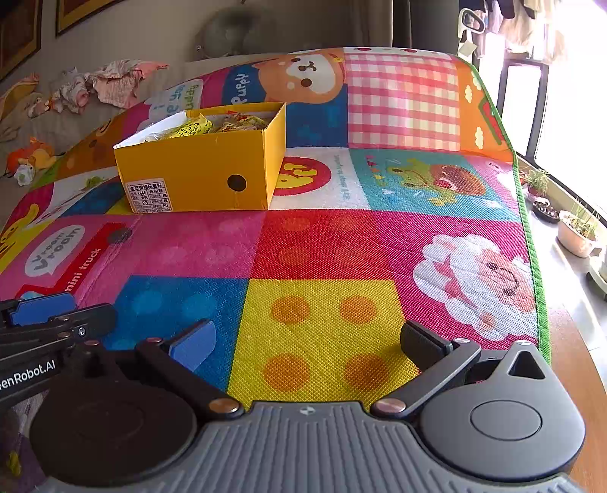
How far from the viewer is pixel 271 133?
10.28 inches

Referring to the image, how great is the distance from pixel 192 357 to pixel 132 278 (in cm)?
12.6

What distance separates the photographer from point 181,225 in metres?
0.250

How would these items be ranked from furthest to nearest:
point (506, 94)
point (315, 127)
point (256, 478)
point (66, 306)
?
point (506, 94)
point (315, 127)
point (66, 306)
point (256, 478)

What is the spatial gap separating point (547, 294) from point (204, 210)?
0.331 metres

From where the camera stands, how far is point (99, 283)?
185 millimetres

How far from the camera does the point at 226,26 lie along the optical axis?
88.8 cm

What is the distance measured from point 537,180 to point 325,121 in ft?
6.538

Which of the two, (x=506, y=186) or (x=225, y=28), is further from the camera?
(x=225, y=28)

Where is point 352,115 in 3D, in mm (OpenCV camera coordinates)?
(70, -213, 394)

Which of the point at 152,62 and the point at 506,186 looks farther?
the point at 152,62

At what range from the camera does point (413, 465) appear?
37 millimetres

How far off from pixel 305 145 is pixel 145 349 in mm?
389

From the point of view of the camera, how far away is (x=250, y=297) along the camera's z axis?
0.180m

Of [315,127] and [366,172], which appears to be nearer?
[366,172]

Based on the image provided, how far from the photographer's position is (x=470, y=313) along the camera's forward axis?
0.545ft

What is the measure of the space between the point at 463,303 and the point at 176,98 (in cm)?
51.4

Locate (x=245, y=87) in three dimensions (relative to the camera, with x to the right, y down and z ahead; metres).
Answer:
(-0.100, -0.272, 0.396)

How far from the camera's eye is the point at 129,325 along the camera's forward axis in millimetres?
156

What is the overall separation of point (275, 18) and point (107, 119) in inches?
34.76

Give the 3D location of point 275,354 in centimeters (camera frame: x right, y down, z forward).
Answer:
(-1.7, 5.4, 14.7)

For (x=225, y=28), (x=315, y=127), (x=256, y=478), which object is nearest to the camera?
(x=256, y=478)

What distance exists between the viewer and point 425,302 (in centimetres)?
17.7
